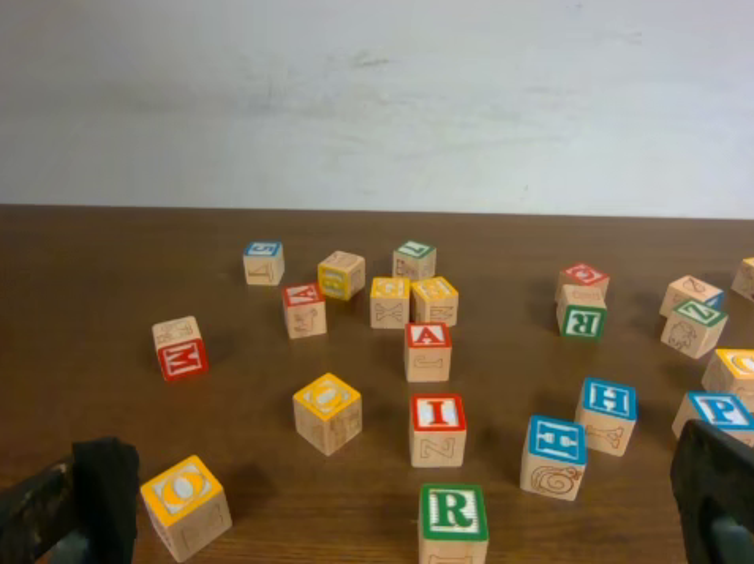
Whether the block @ (184,493) is to the gripper's right. Format: JSON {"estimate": false}
For the next grasp on the cube @ (555,455), shift left or shift right? Format: JSON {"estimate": "right"}
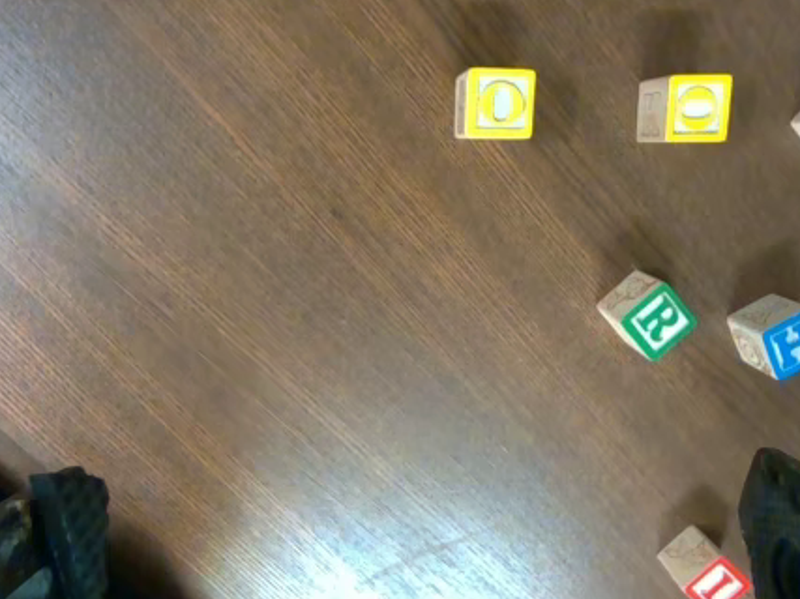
Whether the block @ (493,88) is to the gripper's right. Format: JSON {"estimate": true}
For the next grasp on the cube @ (686,102), shift left or shift right? Format: JSON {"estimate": "right"}
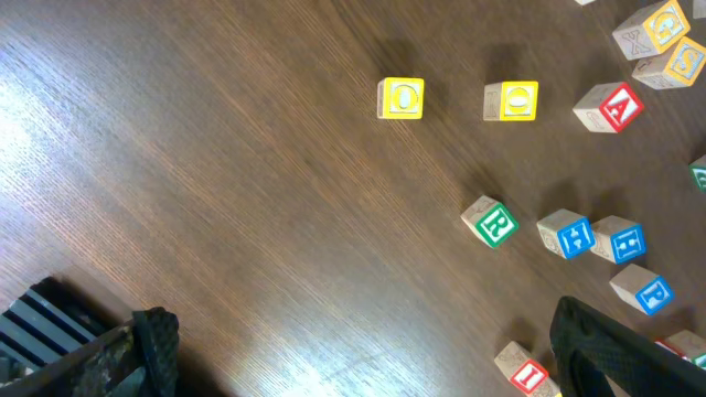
Whether the block @ (609,108) is to the gripper's right. Format: JSON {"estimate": true}
For the next grasp on the cube @ (655,27), shift left or shift right? Format: JSON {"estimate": "right"}
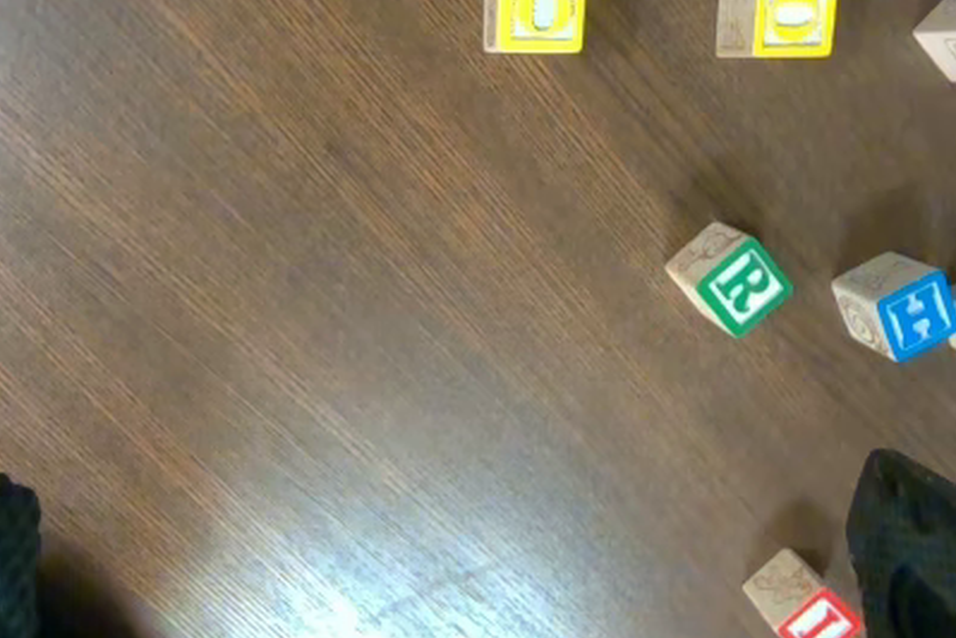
Whether the cube @ (890,293) is to the gripper's right. Format: JSON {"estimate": true}
